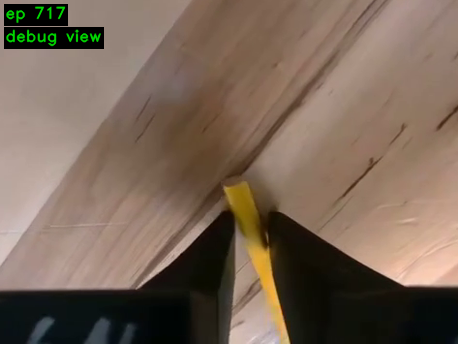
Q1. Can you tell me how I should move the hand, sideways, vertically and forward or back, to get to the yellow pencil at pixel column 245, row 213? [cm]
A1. 0.4 to the left, 0.6 up and 0.5 back

